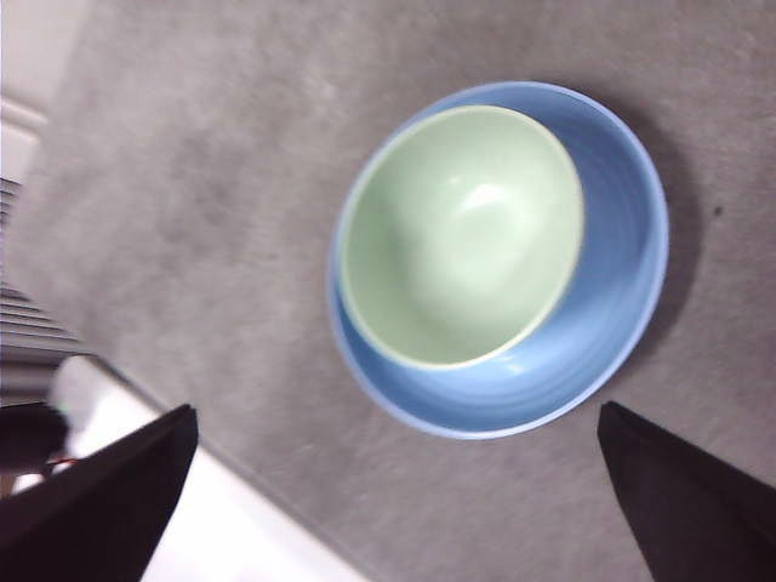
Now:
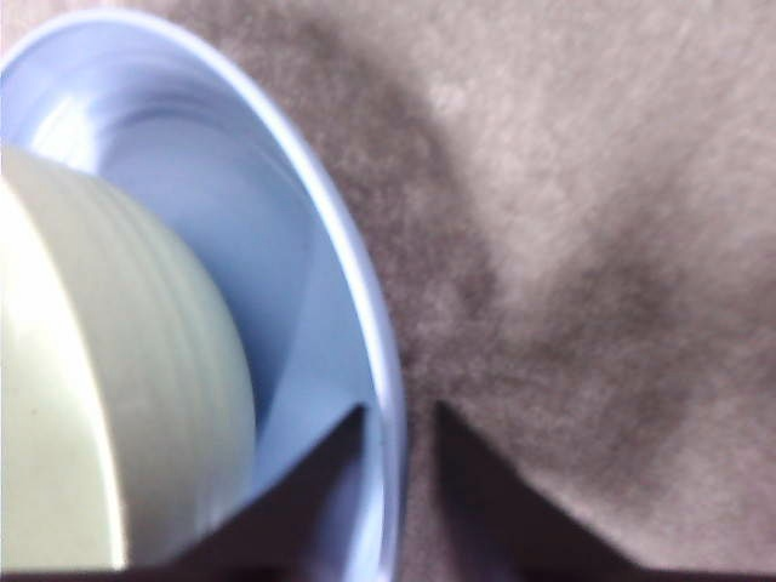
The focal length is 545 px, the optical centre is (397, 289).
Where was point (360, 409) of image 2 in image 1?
on the gripper
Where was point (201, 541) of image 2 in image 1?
on the gripper
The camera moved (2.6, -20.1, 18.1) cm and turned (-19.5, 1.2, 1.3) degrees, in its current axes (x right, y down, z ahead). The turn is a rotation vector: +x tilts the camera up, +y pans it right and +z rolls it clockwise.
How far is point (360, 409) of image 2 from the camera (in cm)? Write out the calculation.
Match in image 1: it moves with the camera, so can't triangulate
Depth by eye ≈ 11.5 cm
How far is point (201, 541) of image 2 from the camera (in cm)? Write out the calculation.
Match in image 1: it moves with the camera, so can't triangulate
Depth by eye ≈ 7.2 cm
